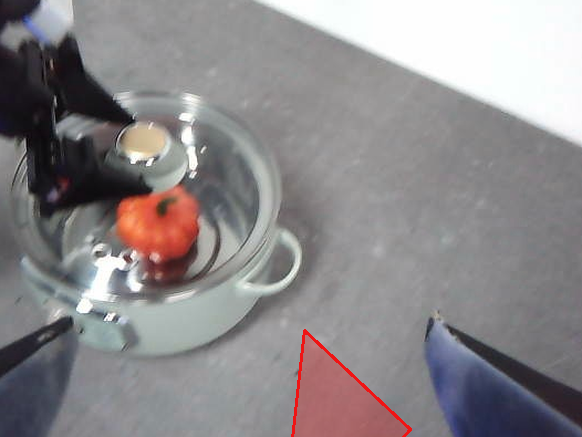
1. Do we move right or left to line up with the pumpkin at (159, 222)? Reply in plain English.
The pumpkin at (159, 222)? left.
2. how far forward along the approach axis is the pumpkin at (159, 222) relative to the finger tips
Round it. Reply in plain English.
Around 0.32 meters forward.
